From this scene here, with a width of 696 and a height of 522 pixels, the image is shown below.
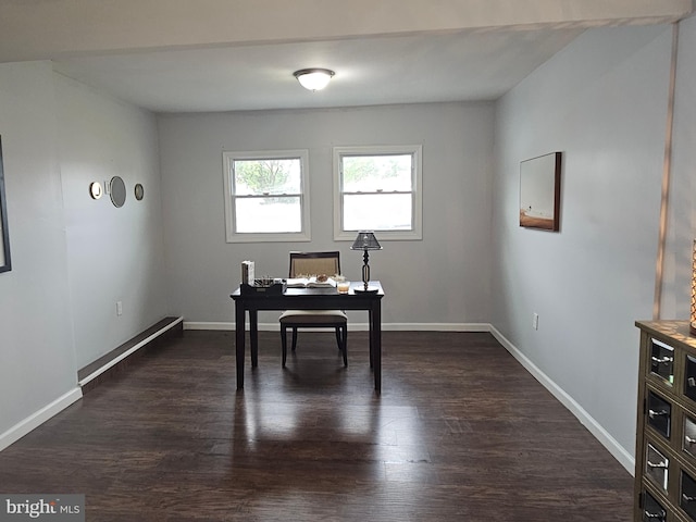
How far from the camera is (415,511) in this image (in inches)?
83.7

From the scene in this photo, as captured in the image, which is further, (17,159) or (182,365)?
(182,365)

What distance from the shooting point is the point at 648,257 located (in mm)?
2258

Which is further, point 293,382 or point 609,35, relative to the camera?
point 293,382

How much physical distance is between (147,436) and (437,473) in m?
1.74

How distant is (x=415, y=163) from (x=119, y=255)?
305 centimetres

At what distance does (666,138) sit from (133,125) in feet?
14.4

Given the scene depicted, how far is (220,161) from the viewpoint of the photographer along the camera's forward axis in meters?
5.08

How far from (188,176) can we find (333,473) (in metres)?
3.77

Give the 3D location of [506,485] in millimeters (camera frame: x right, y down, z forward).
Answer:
(780, 1107, 2309)

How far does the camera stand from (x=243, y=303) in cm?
348

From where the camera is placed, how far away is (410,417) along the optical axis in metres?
3.05

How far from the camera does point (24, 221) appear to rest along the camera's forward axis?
2.90 m

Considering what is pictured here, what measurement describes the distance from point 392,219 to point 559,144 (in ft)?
6.82

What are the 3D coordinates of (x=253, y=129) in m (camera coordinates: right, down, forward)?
(-1.01, -1.40, 5.01)

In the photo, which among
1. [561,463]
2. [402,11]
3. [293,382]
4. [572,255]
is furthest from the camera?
[293,382]

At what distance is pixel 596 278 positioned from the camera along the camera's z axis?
2764 millimetres

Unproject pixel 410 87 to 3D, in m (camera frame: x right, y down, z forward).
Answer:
(0.55, -1.53, 4.12)

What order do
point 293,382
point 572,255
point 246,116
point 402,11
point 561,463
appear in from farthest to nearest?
point 246,116, point 293,382, point 572,255, point 561,463, point 402,11

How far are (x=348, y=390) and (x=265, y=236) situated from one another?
7.37 feet

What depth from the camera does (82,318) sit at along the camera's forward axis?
12.4 ft

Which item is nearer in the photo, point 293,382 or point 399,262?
point 293,382

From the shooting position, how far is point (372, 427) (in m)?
2.92
